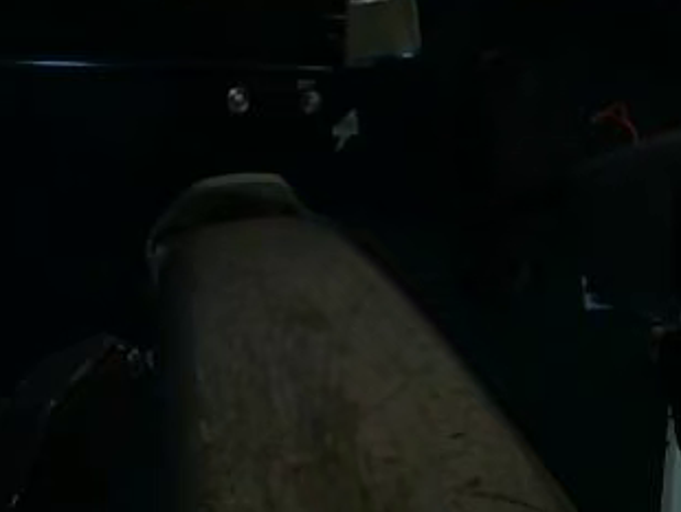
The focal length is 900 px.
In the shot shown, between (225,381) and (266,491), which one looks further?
(225,381)

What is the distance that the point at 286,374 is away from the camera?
0.449 feet

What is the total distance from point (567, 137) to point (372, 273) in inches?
10.49

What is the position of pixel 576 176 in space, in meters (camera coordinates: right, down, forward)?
(0.092, -0.031, 0.354)

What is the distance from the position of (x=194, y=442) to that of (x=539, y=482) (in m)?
0.048

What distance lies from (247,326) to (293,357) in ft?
0.049

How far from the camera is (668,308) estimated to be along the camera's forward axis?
28.8cm

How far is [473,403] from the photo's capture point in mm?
133

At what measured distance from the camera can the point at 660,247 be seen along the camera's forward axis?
0.946ft

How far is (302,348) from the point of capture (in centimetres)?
14.3

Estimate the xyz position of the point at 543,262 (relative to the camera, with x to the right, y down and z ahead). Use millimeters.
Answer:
(96, 3, 429)

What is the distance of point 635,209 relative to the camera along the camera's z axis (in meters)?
0.304

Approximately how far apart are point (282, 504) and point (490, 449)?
0.098 feet

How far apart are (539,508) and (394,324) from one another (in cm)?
4.8

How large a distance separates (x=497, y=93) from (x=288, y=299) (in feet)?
0.897

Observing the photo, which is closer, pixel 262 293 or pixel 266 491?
pixel 266 491

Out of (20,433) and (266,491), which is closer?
(20,433)

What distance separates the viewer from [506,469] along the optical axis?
0.390 ft

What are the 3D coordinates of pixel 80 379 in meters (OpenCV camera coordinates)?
(-0.027, 0.013, 0.093)

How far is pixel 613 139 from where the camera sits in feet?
1.394

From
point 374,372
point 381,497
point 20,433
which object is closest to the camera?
point 20,433

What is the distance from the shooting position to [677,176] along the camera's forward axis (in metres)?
0.281

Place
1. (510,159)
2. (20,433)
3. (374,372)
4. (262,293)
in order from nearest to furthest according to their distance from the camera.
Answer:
(20,433)
(374,372)
(262,293)
(510,159)
